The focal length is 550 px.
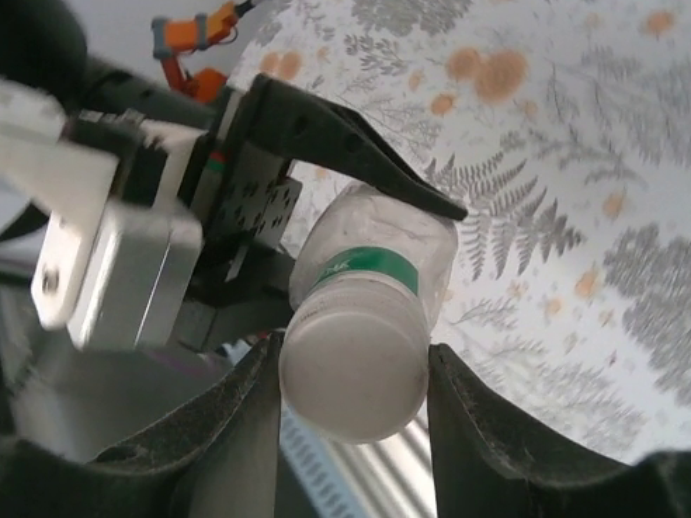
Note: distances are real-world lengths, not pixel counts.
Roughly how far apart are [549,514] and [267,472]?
0.063m

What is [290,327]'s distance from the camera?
5.55 inches

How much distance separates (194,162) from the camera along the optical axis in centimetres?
19.1

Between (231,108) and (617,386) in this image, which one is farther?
(617,386)

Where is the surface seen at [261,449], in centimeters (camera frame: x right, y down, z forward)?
(-1.4, 3.3, 9.3)

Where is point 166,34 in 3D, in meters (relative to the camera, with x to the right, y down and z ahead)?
(-0.231, -0.290, 0.729)

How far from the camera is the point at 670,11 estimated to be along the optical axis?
38.0 centimetres

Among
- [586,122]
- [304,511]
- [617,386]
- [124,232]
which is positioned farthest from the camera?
[304,511]

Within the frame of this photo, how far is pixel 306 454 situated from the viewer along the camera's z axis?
1.677 feet

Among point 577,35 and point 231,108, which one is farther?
point 577,35

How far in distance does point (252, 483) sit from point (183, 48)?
2.493 feet

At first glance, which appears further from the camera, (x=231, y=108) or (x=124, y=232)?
(x=231, y=108)

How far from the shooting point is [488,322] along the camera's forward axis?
420mm

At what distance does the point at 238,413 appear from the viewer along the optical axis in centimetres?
9.3

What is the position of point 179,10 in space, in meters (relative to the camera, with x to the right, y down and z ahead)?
(-0.212, -0.317, 0.721)

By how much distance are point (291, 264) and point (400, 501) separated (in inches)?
10.53

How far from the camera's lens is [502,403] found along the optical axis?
97 mm

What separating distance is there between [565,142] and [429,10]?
0.686 feet

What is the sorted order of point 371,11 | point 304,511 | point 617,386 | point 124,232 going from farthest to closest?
point 371,11 > point 304,511 > point 617,386 > point 124,232

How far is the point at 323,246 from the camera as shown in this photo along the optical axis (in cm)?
21.3

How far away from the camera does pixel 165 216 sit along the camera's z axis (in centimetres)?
14.5

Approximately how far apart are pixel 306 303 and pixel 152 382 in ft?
2.058

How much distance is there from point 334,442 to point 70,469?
18.78 inches
